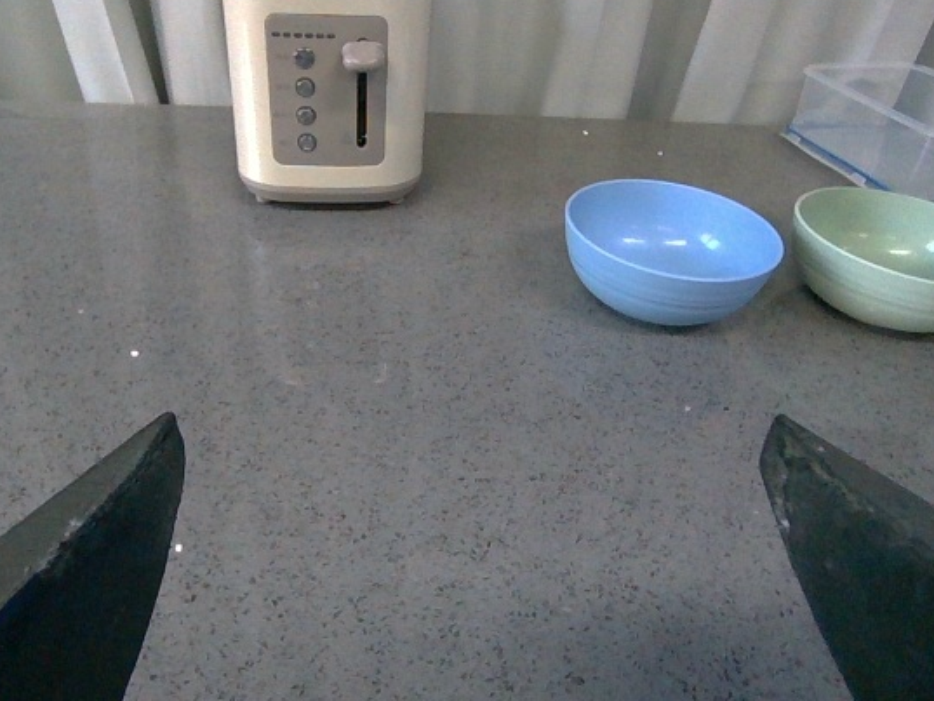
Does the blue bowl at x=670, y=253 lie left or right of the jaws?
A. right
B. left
A. right

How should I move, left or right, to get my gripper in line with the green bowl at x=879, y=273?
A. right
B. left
A. right

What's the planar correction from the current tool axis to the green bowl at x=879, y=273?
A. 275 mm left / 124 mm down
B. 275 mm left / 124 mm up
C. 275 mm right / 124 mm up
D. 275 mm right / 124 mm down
D. 275 mm right / 124 mm down

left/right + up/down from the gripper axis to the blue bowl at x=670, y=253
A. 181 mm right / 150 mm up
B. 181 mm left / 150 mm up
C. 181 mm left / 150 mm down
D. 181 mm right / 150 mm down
D. 181 mm right / 150 mm down

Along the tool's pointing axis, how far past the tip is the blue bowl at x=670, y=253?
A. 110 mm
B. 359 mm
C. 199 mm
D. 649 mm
B. 359 mm

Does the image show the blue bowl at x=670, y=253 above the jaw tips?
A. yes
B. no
A. yes

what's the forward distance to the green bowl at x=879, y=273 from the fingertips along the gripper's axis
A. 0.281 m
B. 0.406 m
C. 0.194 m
A. 0.281 m

